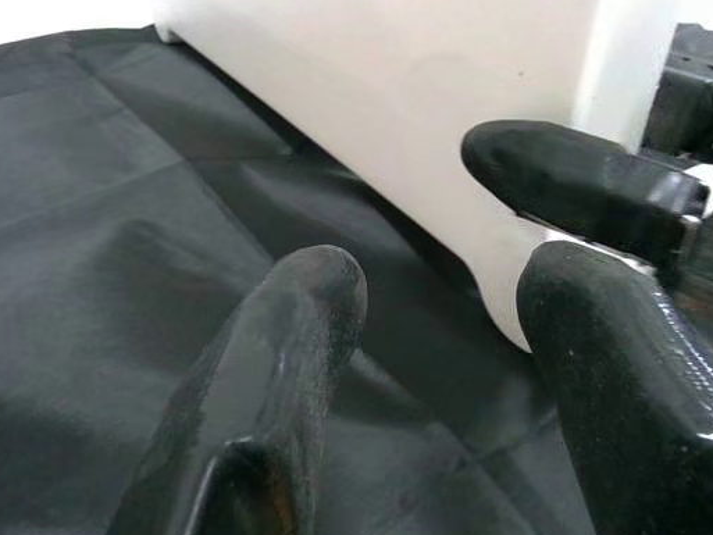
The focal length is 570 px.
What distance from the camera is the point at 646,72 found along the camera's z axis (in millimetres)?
161

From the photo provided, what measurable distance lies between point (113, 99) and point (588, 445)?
1.357 ft

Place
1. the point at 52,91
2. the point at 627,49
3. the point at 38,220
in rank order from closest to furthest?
1. the point at 627,49
2. the point at 38,220
3. the point at 52,91

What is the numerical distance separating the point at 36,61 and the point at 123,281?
336 millimetres

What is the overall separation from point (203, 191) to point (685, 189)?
0.230m

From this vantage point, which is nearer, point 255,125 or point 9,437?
point 9,437

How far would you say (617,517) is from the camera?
67 mm

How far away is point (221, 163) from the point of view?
0.321m

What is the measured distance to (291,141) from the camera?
13.37 inches

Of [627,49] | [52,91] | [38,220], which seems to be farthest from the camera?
[52,91]

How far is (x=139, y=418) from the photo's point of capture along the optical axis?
7.39 inches

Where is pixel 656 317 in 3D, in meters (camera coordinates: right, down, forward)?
(0.036, 0.006, 0.065)

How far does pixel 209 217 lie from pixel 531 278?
213 mm

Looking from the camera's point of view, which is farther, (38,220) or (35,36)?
(35,36)

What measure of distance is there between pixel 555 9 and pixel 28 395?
8.22 inches

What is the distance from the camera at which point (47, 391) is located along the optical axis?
0.199 meters

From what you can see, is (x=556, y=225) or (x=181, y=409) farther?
(x=556, y=225)

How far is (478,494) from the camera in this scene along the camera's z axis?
0.170 metres

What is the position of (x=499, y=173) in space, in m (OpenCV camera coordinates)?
(0.043, -0.028, 0.164)

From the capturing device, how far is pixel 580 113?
15.7 cm

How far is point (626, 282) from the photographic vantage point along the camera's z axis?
0.236 ft

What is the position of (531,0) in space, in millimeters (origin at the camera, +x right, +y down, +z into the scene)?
(51, -78, 157)

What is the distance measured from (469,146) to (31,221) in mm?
225
